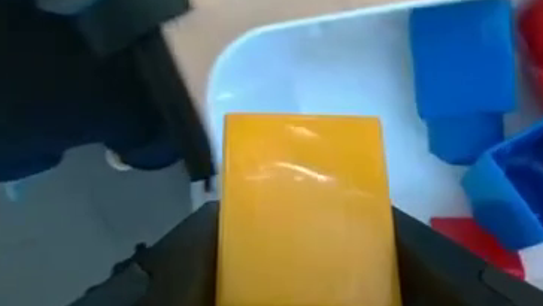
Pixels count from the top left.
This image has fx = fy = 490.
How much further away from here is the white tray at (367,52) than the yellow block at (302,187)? about 116mm
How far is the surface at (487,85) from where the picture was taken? about 167mm
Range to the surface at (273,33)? about 139mm
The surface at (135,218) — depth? about 1057mm
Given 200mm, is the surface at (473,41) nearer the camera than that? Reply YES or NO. YES
